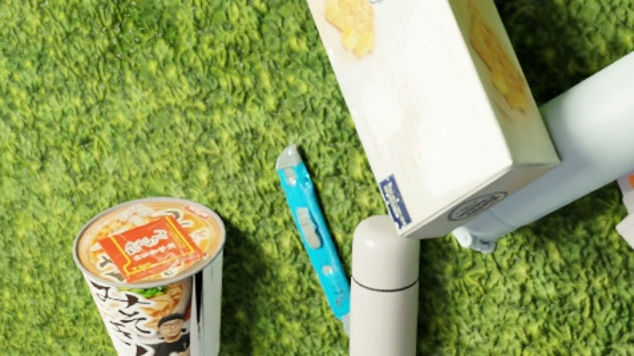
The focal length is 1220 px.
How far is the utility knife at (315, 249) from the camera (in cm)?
97.5
